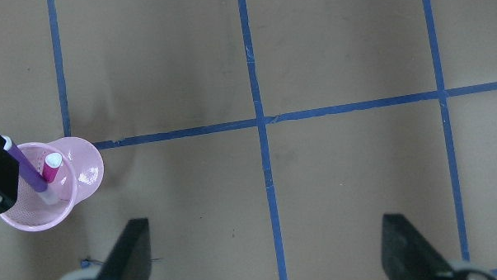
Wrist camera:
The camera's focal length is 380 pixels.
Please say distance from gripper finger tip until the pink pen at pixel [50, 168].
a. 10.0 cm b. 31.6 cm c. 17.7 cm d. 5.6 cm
b. 31.6 cm
